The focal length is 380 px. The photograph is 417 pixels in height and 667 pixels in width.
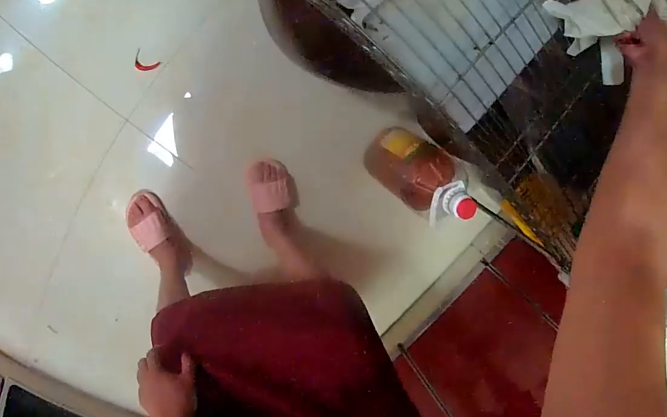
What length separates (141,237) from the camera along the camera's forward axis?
2.615 ft

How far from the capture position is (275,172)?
865 millimetres

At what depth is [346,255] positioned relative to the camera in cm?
118.5

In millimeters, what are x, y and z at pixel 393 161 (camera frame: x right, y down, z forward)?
(129, -102, 809)

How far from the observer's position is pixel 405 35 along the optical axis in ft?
1.160

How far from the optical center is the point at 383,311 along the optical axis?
1.238m

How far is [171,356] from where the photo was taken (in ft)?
1.606

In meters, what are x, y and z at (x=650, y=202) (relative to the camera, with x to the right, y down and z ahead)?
(0.235, -0.011, 0.208)

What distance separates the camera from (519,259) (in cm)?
107.9

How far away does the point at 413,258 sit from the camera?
1.209 meters

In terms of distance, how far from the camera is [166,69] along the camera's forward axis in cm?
72.4
